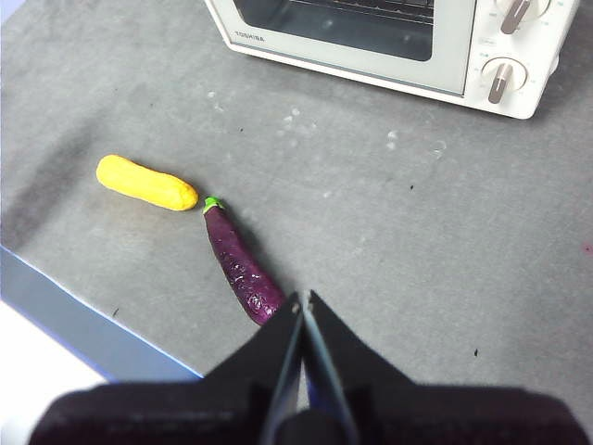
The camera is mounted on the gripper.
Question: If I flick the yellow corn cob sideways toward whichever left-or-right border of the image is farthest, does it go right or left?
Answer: Right

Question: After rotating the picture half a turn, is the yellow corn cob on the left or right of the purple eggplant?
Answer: Right

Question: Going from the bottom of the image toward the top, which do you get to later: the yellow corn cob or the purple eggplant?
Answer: The yellow corn cob

